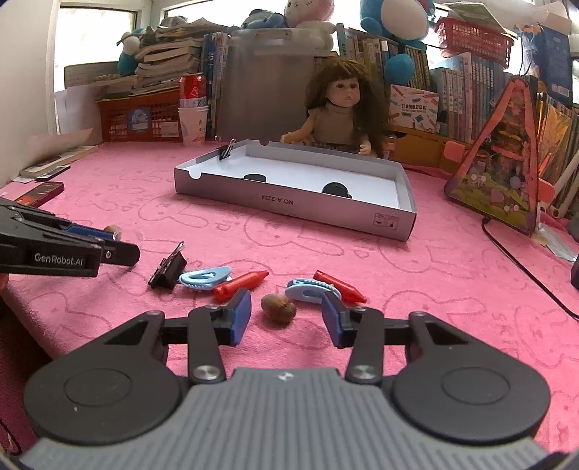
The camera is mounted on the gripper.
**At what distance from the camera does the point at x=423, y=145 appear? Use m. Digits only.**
0.540

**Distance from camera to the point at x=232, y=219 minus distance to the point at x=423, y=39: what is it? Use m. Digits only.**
-0.234

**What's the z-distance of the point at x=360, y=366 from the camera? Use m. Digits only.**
0.060

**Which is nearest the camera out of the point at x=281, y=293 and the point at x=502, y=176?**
point at x=281, y=293

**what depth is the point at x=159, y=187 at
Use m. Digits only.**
0.366

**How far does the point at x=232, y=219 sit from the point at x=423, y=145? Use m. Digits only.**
0.485

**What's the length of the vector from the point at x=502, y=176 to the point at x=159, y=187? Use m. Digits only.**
0.548

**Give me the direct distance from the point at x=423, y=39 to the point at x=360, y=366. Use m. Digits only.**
0.802

